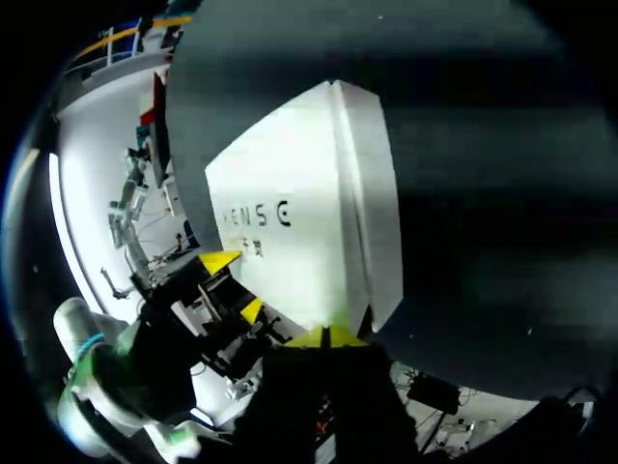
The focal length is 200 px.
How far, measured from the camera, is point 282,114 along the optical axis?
9.2 cm

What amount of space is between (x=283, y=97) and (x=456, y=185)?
146 mm

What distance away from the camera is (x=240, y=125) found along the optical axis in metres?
0.185

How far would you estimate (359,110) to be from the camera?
0.080m

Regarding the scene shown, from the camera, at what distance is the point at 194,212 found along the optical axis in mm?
486

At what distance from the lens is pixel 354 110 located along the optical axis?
0.256 ft

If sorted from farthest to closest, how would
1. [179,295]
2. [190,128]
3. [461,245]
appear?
[190,128] > [179,295] > [461,245]

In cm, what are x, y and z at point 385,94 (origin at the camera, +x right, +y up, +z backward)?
(3.6, 8.7, -8.7)

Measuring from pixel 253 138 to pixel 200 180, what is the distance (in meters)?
0.319

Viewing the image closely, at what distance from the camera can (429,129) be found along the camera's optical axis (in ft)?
0.270

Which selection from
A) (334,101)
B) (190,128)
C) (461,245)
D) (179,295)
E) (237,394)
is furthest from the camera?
(237,394)

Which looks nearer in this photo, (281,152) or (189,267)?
(281,152)

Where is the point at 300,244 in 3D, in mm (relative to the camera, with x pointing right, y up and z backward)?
(-11, 1, -106)

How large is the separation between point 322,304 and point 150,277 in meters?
1.742

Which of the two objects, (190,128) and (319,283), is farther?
(190,128)

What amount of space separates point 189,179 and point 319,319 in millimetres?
493

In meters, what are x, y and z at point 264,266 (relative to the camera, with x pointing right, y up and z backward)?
(-0.044, -0.015, -0.148)

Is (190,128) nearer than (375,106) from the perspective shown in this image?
No

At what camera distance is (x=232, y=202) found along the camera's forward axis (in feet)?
0.520

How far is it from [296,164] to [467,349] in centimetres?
18.1

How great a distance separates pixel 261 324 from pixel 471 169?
2763 mm

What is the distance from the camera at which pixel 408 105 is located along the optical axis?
83 millimetres

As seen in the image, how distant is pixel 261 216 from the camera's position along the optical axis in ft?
0.422
